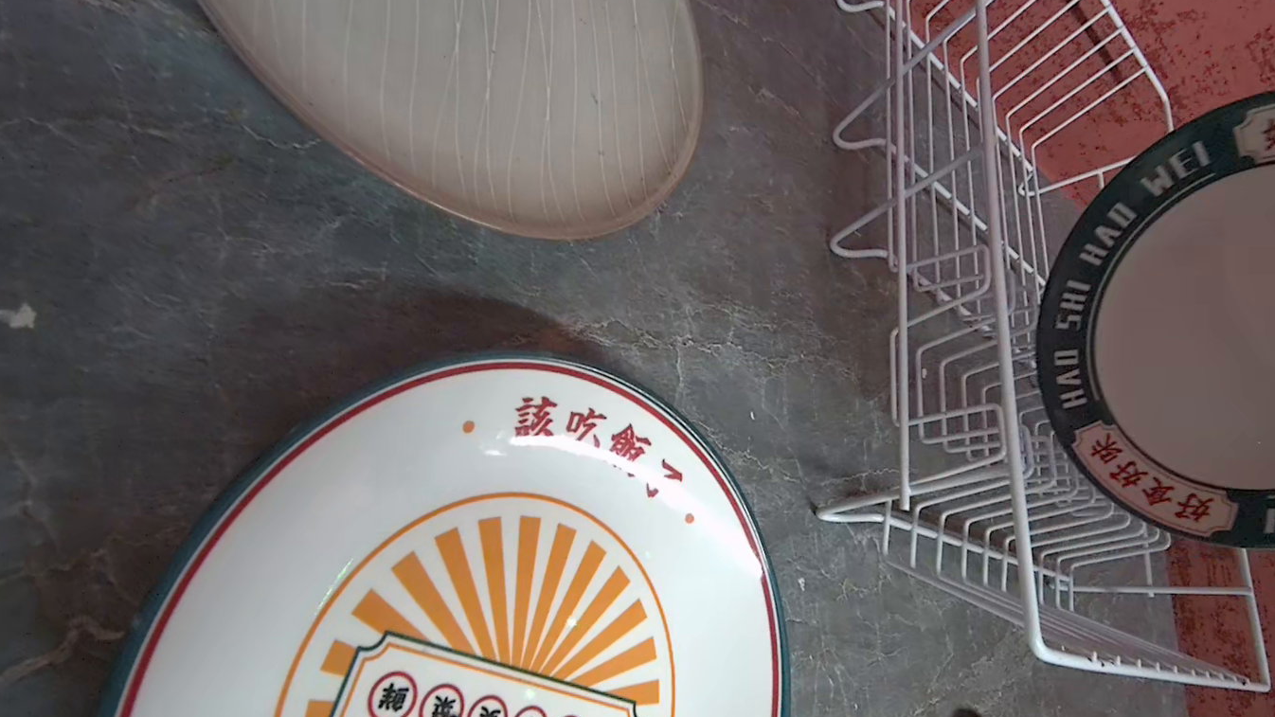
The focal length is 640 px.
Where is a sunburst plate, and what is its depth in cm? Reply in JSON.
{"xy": [439, 659], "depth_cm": 18.8}
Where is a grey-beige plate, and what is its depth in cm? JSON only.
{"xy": [432, 19], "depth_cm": 23.2}
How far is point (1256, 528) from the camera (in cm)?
26.3
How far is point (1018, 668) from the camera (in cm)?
43.3
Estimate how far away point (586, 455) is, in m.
0.23
